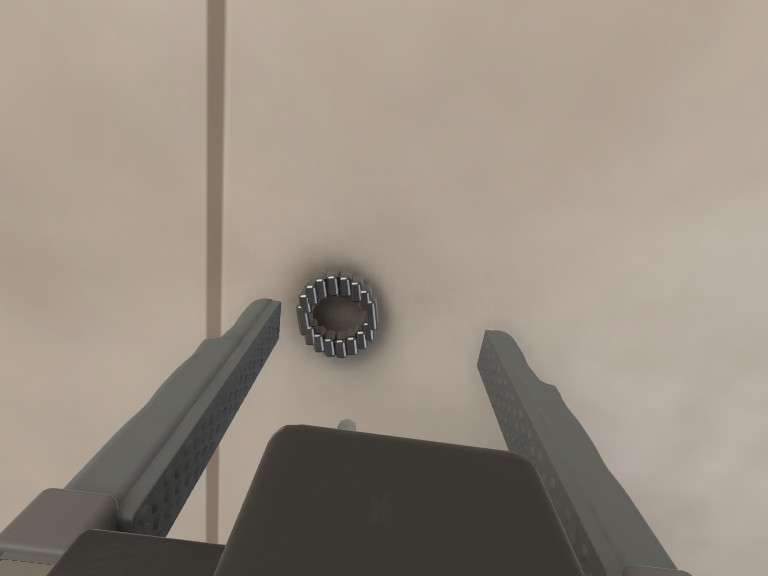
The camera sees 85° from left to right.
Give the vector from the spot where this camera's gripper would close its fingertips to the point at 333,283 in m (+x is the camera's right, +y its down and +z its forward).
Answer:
(-0.020, -0.020, 0.008)

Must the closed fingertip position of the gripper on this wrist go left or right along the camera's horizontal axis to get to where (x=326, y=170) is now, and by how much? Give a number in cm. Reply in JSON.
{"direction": "left", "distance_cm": 2.3}

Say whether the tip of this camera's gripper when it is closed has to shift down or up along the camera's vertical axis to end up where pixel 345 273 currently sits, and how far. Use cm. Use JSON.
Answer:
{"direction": "up", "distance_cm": 2.5}

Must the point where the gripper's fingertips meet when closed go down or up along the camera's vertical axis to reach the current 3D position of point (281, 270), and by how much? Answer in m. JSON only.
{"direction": "up", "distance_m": 0.026}

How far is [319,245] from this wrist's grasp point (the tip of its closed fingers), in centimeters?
5.0

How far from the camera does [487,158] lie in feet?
0.56

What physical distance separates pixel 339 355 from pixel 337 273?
37 mm

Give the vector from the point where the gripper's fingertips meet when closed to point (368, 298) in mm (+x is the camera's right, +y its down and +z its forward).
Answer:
(-6, -14, 10)

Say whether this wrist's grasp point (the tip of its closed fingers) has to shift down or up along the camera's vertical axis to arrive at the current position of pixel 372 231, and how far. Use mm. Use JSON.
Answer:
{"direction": "up", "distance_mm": 43}

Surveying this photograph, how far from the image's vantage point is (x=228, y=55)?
0.529ft

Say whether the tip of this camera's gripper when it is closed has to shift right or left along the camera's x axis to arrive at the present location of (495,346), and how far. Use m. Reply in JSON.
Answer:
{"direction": "right", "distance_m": 0.042}

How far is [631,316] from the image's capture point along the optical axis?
0.638ft

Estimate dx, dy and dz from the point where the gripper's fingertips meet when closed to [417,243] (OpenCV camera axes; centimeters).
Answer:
(1.6, -3.8, 1.7)

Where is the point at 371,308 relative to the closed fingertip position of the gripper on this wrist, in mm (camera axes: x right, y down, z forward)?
(-4, -10, 11)

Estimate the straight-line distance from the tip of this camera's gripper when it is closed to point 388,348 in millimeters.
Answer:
36

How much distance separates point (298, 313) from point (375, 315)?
0.03 m

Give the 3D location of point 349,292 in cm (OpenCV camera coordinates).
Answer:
(-1.5, 0.2, 17.7)

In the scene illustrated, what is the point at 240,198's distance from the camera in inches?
7.05

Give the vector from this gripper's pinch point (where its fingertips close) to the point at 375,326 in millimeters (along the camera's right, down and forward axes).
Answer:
(-3, -2, 14)

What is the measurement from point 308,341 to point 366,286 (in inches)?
1.41
